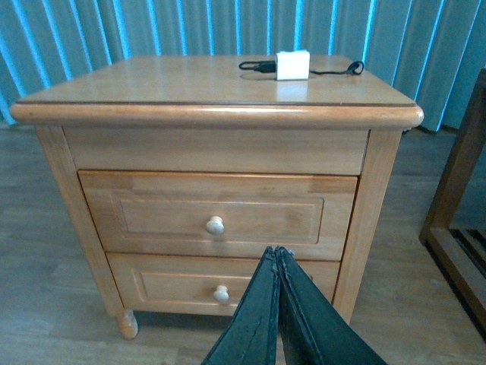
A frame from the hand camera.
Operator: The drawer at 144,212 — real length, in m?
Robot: Roughly 0.368 m
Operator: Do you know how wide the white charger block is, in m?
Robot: Roughly 0.047 m
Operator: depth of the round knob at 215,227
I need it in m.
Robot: Roughly 0.412 m
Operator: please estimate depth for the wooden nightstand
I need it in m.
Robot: Roughly 0.390 m
